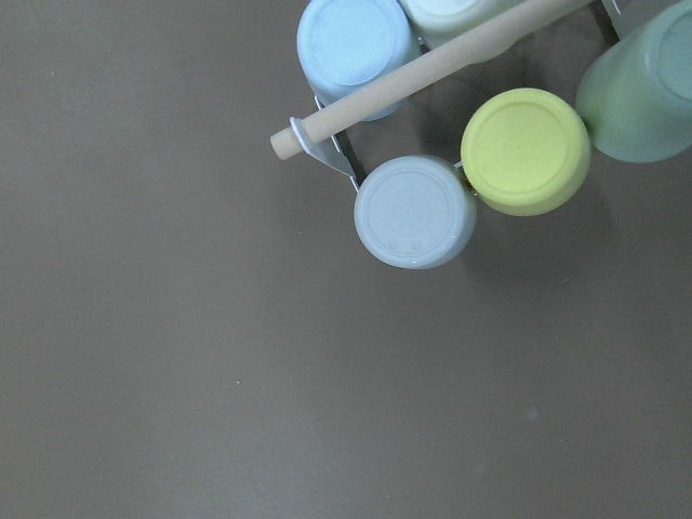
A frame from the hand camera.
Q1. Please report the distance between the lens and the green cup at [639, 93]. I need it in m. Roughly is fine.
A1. 0.24 meters

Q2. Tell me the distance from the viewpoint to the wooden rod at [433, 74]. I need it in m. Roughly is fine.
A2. 0.24 meters

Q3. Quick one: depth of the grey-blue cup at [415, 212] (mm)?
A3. 255 millimeters

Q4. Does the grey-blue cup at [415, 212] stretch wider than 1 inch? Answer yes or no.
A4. Yes

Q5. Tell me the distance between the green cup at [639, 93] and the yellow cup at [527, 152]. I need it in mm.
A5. 61 millimeters

